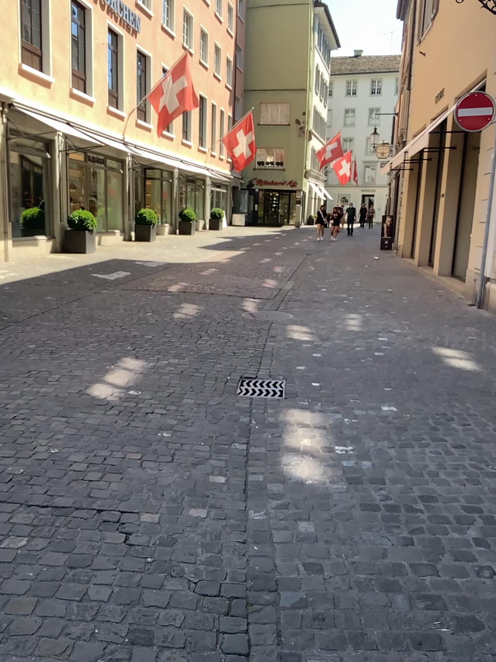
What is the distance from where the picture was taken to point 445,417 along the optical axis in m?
4.28

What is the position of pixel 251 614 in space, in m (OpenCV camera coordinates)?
(0.01, 0.98, 2.14)

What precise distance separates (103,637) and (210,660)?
0.36 m

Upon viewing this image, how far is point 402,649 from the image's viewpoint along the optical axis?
199 cm

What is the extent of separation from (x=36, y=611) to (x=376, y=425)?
258cm

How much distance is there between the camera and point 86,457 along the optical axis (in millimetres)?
3400

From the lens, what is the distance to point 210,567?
240cm

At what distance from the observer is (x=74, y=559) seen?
7.87 ft

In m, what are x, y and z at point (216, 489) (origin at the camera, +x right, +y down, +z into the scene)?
(-0.16, 0.79, 3.09)

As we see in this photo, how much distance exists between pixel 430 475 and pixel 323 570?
3.75ft

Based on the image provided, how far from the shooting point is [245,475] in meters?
3.29

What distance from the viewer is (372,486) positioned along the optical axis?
317 cm

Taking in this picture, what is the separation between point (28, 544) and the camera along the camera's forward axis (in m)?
2.48

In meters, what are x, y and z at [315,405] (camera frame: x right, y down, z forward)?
(0.49, 0.55, 4.54)

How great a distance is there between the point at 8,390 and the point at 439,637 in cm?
341

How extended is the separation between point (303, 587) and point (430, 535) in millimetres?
695

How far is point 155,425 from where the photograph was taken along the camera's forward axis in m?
3.99

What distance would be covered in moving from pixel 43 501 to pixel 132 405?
152 centimetres
